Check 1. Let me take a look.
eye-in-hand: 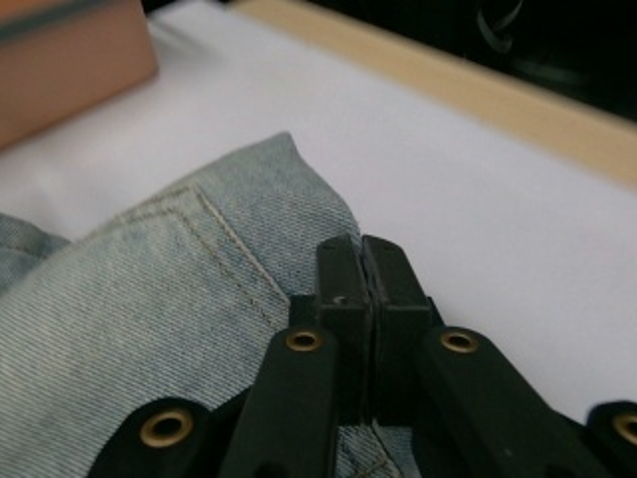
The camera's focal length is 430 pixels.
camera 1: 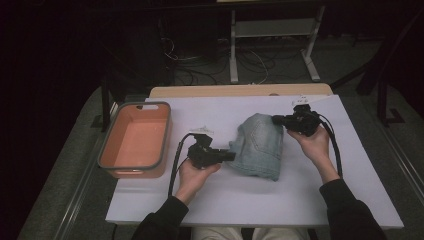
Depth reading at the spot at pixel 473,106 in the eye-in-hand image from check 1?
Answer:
around 37.7 cm
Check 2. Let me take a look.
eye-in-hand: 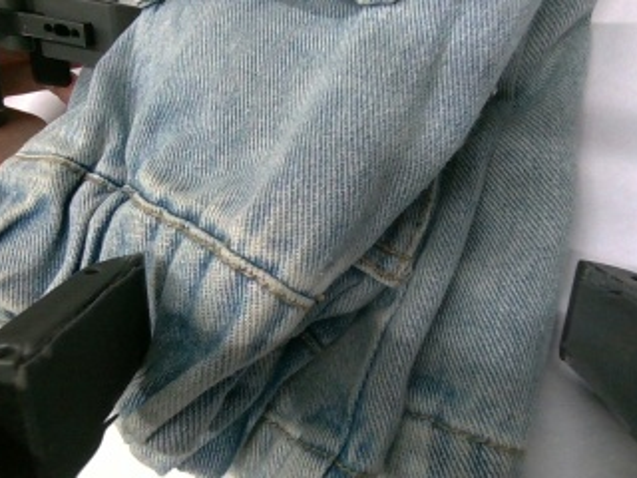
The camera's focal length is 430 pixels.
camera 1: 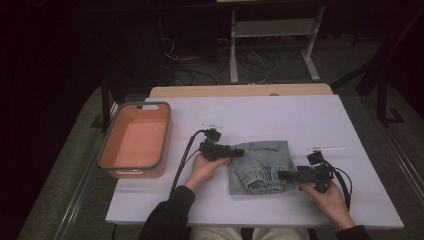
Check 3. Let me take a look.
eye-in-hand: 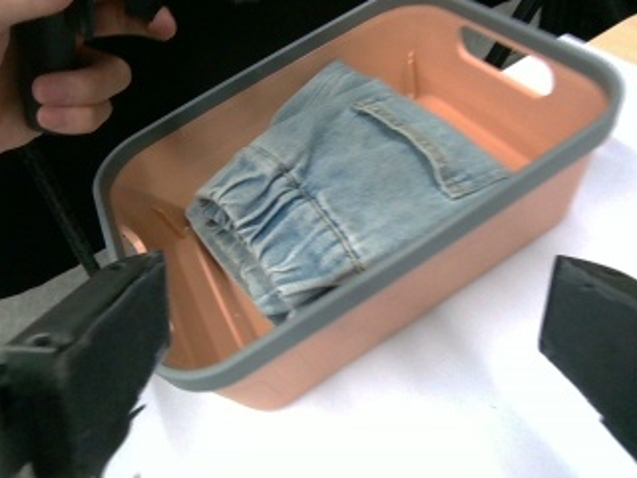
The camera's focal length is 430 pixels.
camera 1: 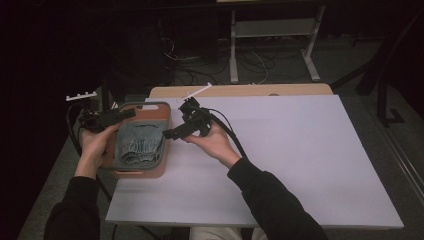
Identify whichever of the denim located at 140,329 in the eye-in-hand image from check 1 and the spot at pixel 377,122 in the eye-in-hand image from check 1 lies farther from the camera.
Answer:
the spot at pixel 377,122 in the eye-in-hand image from check 1
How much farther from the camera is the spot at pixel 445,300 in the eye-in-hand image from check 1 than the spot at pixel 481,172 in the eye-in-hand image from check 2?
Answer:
11.3 cm
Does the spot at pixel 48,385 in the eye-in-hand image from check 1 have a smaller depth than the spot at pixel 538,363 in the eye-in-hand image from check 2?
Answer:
no
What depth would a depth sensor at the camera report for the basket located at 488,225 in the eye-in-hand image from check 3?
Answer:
around 21.1 cm
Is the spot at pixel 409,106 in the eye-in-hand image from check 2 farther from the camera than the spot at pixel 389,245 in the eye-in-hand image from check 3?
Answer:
no
